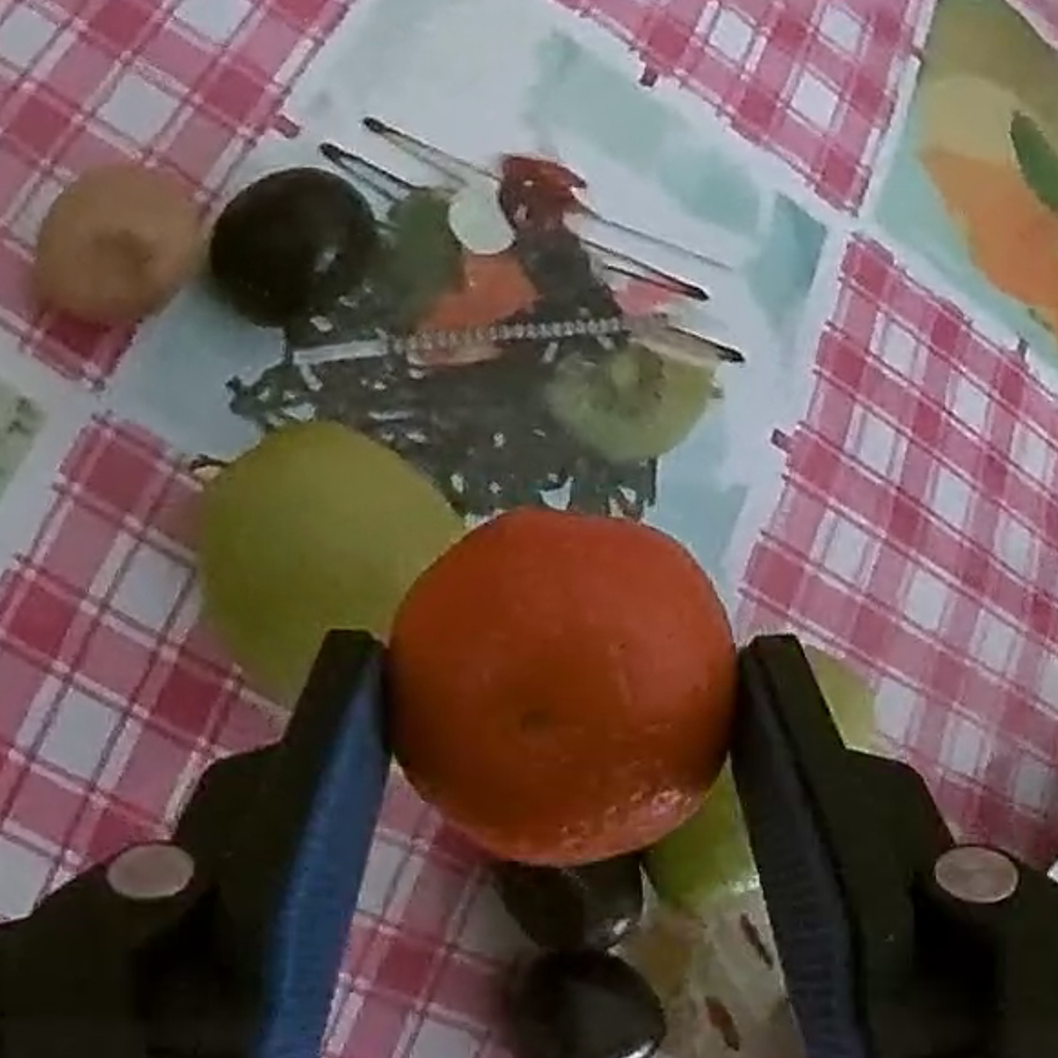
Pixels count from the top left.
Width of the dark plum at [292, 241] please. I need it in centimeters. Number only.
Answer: 2.9
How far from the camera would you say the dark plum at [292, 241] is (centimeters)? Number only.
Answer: 17.5
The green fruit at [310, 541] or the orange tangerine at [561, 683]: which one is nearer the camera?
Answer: orange tangerine
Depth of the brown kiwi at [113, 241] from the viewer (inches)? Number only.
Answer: 6.4
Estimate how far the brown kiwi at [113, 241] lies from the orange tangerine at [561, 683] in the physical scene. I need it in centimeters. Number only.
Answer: 10.1
